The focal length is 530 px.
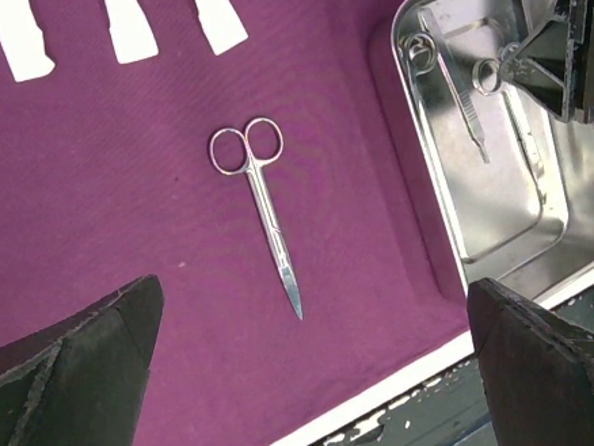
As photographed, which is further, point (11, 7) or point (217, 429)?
point (217, 429)

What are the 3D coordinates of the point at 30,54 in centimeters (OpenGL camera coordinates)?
(-14.2, 8.9, -28.4)

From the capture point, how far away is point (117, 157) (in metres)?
0.309

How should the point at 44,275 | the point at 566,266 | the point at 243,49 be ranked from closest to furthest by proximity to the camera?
the point at 44,275 < the point at 243,49 < the point at 566,266

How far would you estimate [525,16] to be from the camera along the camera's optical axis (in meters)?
0.403

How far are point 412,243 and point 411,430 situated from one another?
0.507 feet

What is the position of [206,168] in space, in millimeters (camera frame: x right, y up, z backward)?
(-56, 33, -329)

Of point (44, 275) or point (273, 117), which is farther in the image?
point (273, 117)

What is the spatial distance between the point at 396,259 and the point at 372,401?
11.2cm

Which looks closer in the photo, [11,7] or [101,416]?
[101,416]

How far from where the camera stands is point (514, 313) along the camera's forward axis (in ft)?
0.373

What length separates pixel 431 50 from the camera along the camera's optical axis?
37.6 centimetres

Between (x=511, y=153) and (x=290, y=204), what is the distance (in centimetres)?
19.2

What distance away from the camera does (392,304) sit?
396 mm

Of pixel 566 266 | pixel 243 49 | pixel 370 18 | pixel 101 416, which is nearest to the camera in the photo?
pixel 101 416

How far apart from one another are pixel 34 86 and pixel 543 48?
0.303 metres

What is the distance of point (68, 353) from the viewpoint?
9.6 centimetres

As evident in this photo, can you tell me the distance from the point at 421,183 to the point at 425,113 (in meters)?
0.054

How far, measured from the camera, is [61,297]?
309 mm

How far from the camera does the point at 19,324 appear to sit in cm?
30.2

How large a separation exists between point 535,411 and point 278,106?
270 millimetres

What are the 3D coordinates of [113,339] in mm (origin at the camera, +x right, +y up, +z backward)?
(-40, -26, -117)

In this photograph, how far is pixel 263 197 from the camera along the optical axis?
34.5 cm
